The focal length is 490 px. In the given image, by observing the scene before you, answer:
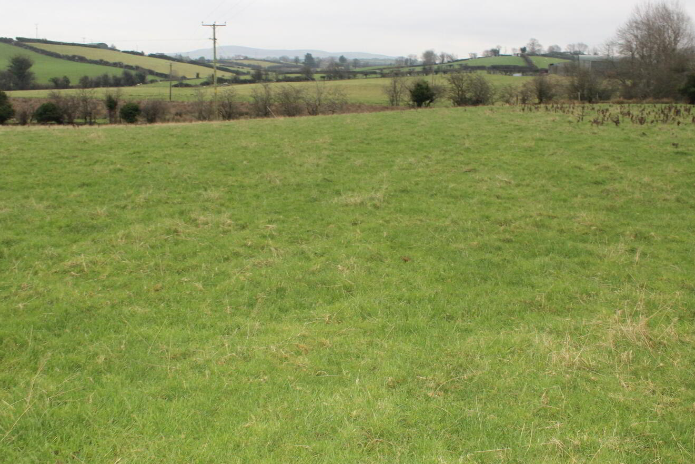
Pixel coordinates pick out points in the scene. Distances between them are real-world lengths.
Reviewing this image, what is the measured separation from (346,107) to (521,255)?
34.0m

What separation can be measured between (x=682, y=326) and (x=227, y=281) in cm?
675

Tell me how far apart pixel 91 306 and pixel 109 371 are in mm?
2080

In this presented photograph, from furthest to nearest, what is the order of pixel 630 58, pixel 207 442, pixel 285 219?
pixel 630 58 → pixel 285 219 → pixel 207 442

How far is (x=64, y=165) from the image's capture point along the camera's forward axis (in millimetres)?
15177

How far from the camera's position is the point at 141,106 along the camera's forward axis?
38.4 metres

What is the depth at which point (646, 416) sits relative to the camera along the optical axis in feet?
15.5

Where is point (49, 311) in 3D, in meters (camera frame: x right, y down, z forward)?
(-4.34, 1.16, 7.10)

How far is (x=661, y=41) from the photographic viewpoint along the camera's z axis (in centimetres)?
5573

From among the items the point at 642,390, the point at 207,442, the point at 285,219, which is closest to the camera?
the point at 207,442

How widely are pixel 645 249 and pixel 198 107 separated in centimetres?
3785

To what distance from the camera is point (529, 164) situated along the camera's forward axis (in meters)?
16.2

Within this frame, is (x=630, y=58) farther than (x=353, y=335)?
Yes

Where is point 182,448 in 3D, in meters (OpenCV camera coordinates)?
(-1.43, 1.87, 4.24)

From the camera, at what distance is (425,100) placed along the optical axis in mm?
40647

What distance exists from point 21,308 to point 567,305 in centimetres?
811

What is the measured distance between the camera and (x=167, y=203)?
12636 mm

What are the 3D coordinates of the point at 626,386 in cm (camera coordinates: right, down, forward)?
(291, 161, 521)

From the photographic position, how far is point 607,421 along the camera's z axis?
15.3 ft

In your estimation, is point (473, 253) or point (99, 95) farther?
point (99, 95)

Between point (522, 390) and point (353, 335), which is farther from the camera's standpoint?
point (353, 335)

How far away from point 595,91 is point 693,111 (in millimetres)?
13734

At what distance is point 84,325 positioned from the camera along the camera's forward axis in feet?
22.3
